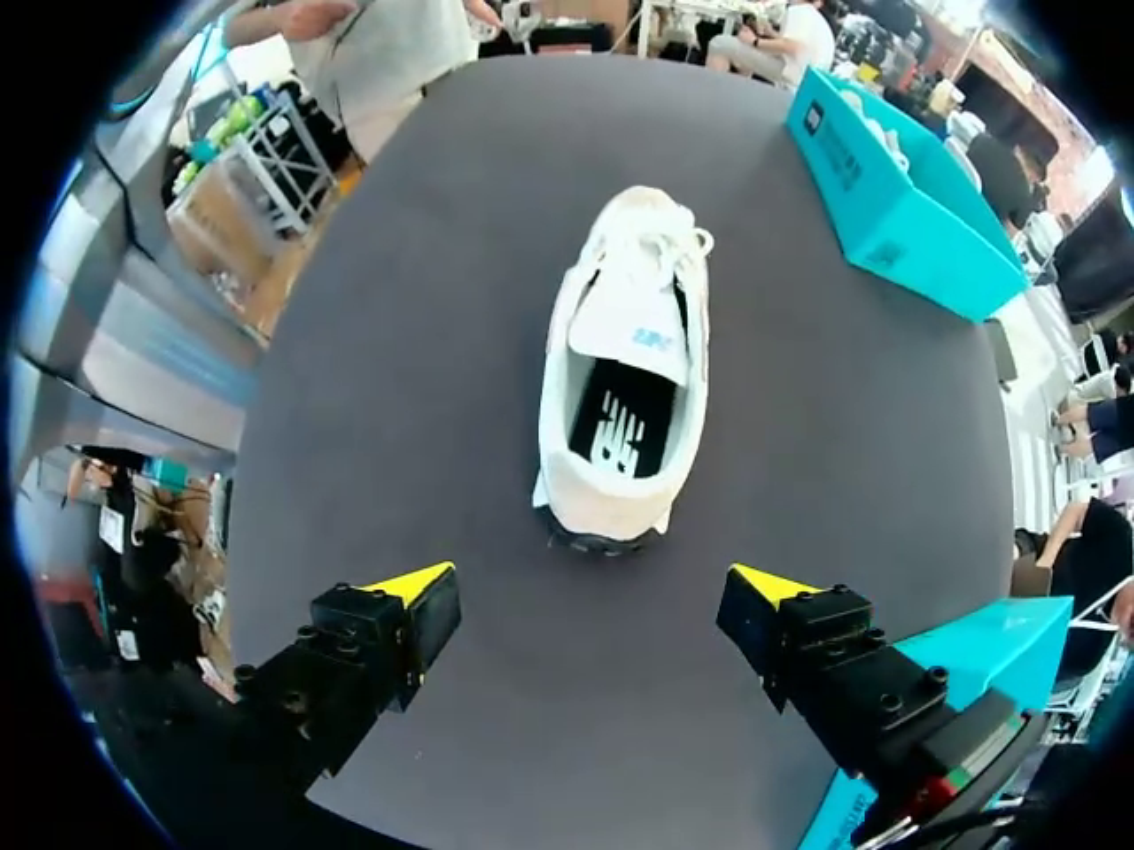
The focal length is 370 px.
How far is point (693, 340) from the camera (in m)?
0.20
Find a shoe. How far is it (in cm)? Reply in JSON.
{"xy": [624, 397], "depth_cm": 24.3}
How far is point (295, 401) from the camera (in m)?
0.28
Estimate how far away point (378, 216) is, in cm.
33.3
